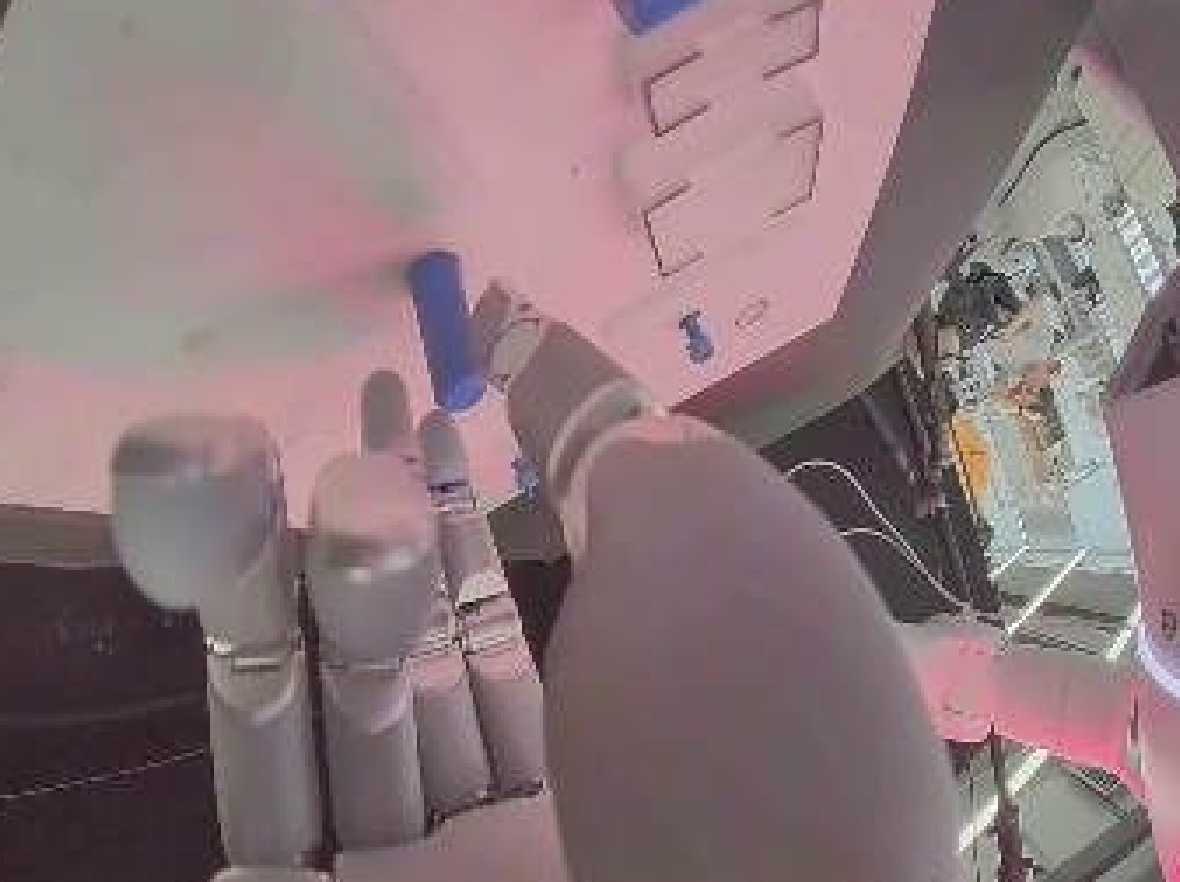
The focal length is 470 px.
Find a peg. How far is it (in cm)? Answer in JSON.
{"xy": [446, 327], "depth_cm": 13.1}
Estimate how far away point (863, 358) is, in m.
0.485
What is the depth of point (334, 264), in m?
0.130
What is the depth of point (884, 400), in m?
0.721
